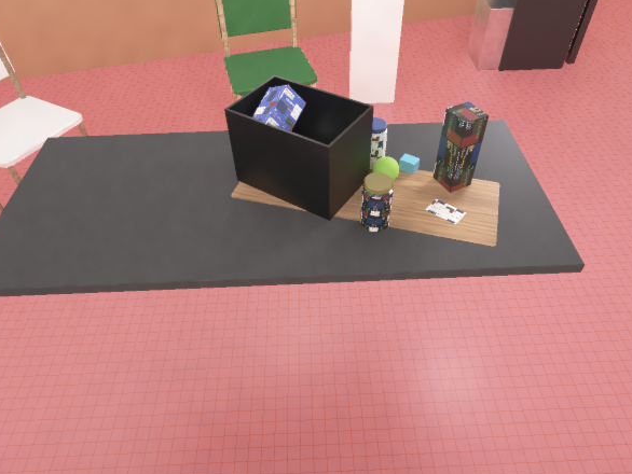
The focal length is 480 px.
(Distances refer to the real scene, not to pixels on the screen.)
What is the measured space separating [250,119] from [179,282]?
16.23 inches

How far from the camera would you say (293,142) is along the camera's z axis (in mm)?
1093

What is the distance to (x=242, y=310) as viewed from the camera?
2.022m

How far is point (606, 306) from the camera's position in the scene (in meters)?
1.990

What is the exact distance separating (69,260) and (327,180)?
2.073 feet

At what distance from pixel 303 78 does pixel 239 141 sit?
1.391 m

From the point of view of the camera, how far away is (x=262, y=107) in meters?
1.162

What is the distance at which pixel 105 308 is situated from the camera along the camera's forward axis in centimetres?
204.8

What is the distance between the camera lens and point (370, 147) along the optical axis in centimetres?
123.4

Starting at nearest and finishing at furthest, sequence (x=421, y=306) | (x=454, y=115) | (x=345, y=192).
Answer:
(x=454, y=115) → (x=345, y=192) → (x=421, y=306)

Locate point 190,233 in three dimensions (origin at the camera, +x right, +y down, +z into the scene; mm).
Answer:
(-308, -9, 1180)

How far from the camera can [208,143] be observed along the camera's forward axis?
4.731 feet

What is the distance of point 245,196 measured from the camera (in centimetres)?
126.9

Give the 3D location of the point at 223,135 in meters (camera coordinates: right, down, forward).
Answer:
(-0.282, -0.312, 1.472)

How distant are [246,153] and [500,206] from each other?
0.660m

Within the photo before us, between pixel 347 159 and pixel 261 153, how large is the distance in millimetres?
215

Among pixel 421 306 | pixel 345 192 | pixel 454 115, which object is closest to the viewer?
pixel 454 115

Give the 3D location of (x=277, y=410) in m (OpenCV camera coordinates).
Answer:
(-0.137, 0.622, 1.715)

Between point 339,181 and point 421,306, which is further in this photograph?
point 421,306

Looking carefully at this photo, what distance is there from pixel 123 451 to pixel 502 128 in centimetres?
162.4

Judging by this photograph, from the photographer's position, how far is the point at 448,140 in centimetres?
118.8
